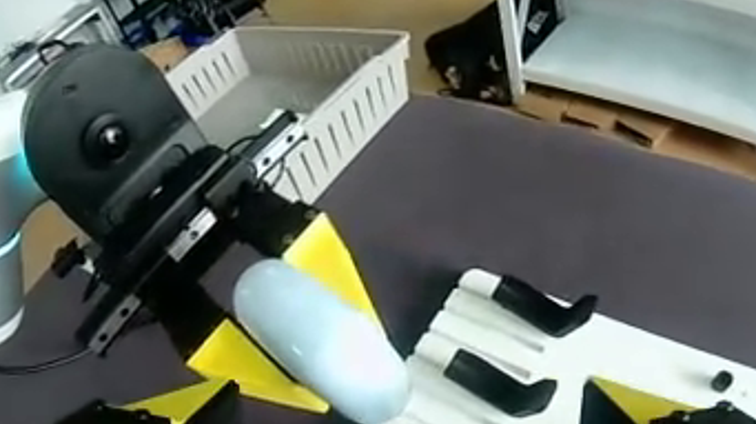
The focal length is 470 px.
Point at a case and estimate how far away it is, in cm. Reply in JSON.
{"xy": [320, 340], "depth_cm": 11.1}
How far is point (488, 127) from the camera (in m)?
0.464
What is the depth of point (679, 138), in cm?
141.7
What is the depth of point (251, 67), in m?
0.667
